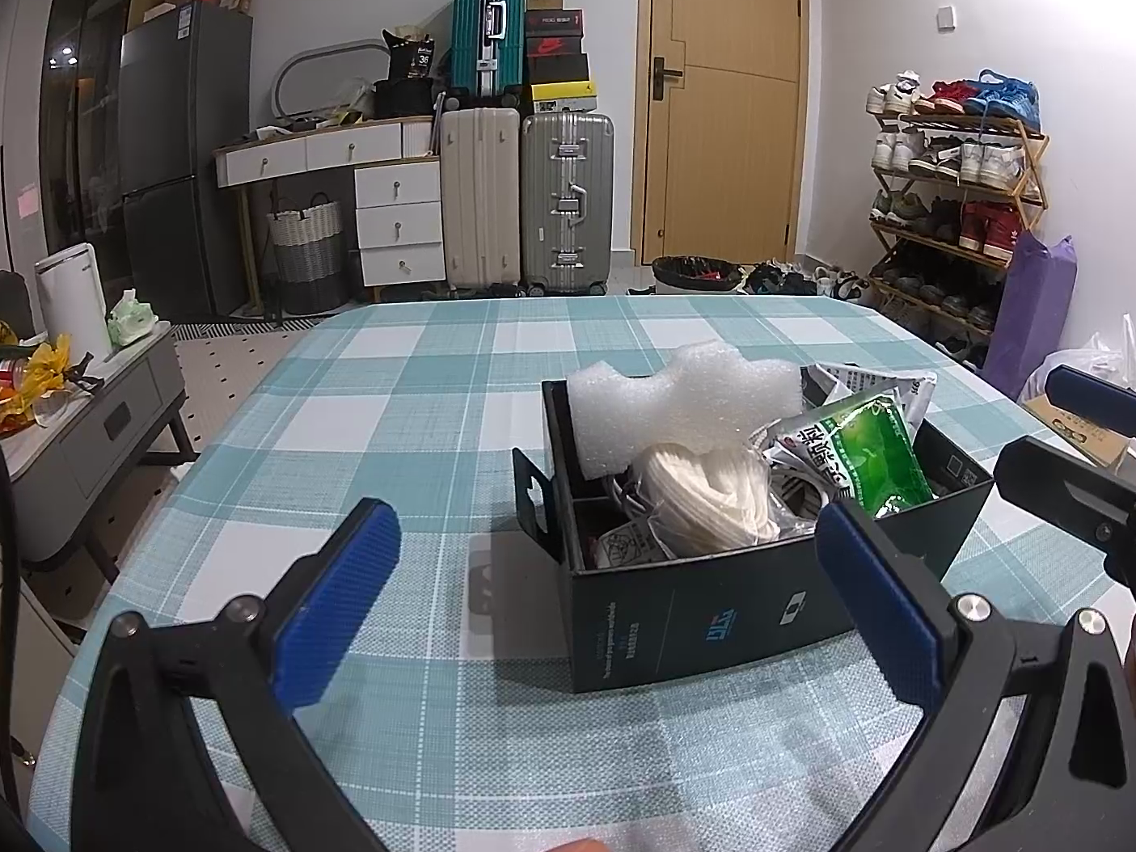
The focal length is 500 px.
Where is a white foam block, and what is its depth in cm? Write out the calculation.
Pixel: (708, 398)
Endpoints: (675, 351), (697, 452)
Size in pixels = √((697 - 675)² + (452 - 351)²) = 103 px
Real size ≈ 3.9 cm
Distance = focal length · real size / size in pixels = 500 · 3.9 / 103 = 18.9 cm
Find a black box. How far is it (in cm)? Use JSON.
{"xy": [636, 624], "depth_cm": 13.9}
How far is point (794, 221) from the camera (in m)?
2.55
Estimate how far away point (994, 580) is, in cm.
18.8
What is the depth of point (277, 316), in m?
1.70
